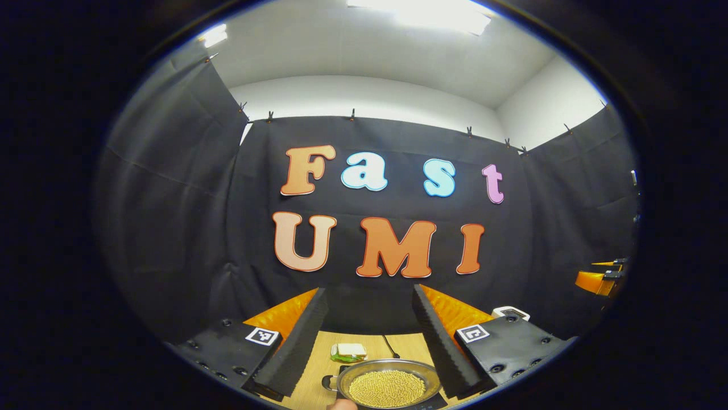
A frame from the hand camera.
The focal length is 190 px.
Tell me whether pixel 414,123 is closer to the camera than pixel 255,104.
yes
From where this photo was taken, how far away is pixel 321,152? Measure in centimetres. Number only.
91.0
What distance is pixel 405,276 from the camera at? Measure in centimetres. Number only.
73.9
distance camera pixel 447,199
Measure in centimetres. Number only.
84.4
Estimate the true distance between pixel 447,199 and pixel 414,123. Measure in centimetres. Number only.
59.8
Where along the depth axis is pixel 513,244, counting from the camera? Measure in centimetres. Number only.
75.2
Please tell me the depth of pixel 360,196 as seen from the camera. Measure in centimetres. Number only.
83.8
